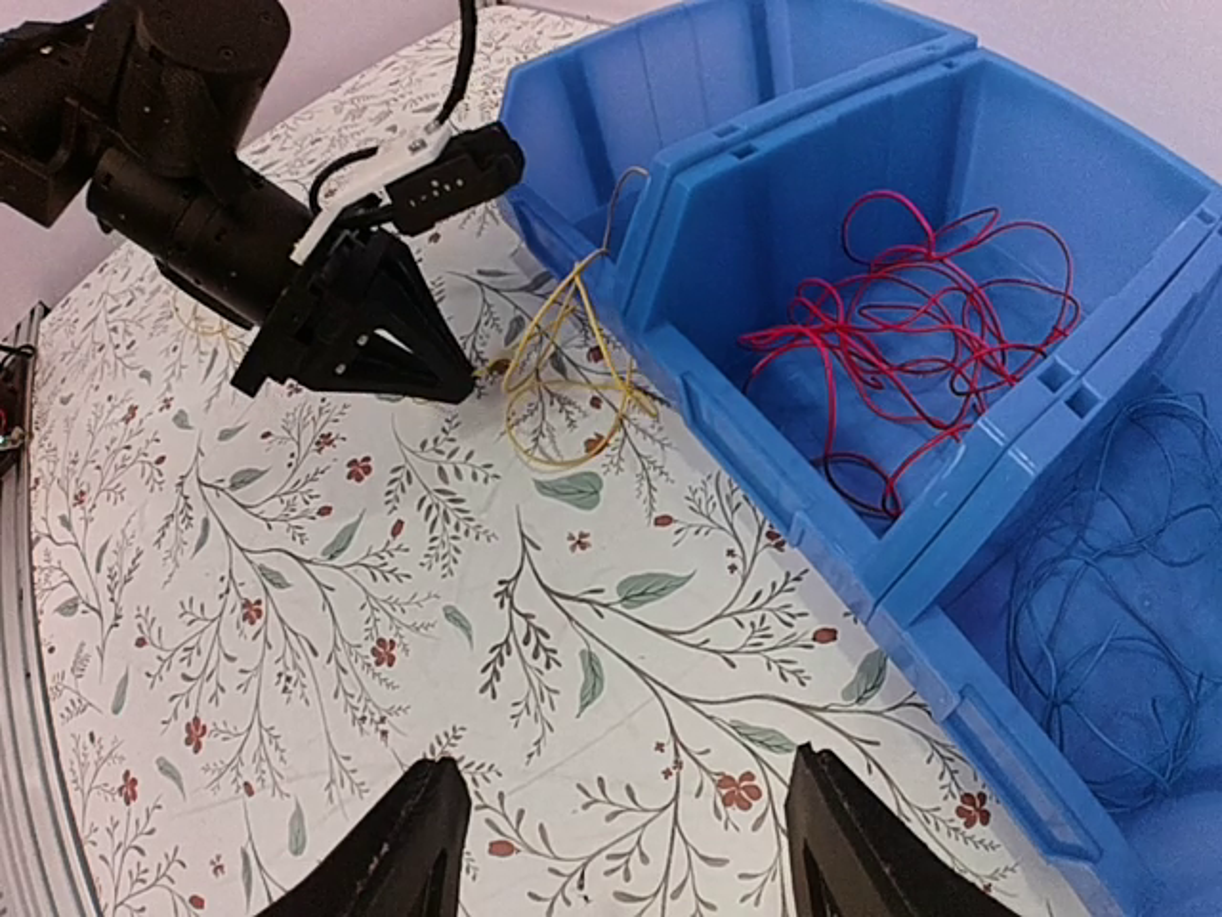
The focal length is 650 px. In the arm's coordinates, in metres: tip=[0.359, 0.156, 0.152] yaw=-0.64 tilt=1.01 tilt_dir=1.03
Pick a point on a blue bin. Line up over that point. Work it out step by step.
Blue bin: pixel (1054, 803)
Where the gripper would land: (692, 806)
Offset right in the picture: about 0.115 m
Offset up in the picture: about -0.019 m
Picture right, in the arm's axes = (cos(yaw), sin(yaw)) = (cos(-0.64), sin(-0.64)) = (0.802, -0.597)
Picture up, in the arm's axes = (-sin(yaw), cos(yaw)) = (0.597, 0.802)
Move = offset right * picture right + offset up * picture up = 0.115 * (0.802, -0.597) + (-0.019) * (0.597, 0.802) = (0.081, -0.084) m
Target = tip + move = (0.359, 0.156) + (0.081, -0.084) = (0.440, 0.072) m
Length of the move = sqrt(0.081^2 + (-0.084)^2) = 0.117 m
Lined up to begin with (within 0.02 m)? 0.117 >= 0.02, so no
